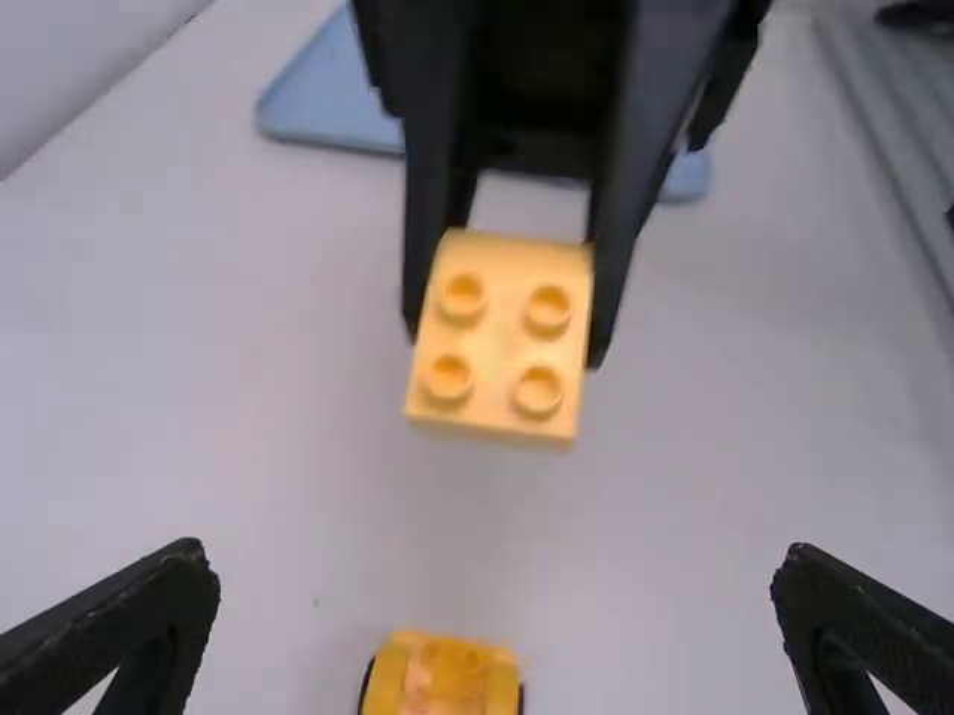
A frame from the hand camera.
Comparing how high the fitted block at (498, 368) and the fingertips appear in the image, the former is higher.
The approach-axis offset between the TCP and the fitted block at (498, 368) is 0.026 m.
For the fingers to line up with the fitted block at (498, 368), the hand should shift 0.001 m right.
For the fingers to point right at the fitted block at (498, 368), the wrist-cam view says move up.
